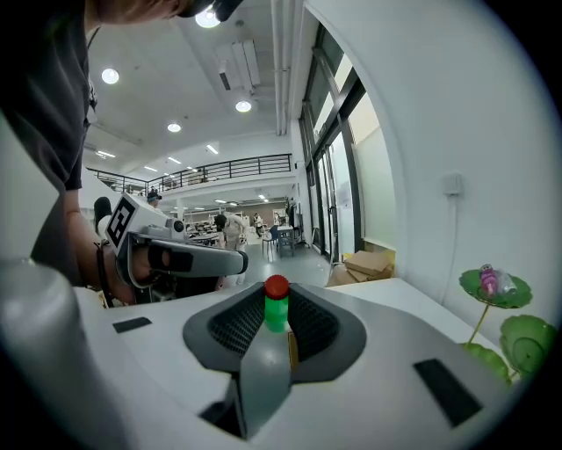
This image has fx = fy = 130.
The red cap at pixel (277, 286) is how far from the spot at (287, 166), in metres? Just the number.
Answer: 5.763
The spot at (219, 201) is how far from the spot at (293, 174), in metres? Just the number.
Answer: 3.448
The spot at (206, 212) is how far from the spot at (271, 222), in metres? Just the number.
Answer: 2.988
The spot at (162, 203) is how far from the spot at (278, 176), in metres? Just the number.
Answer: 5.662
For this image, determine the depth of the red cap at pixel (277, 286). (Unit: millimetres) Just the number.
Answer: 100
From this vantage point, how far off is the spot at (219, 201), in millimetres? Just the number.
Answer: 5612
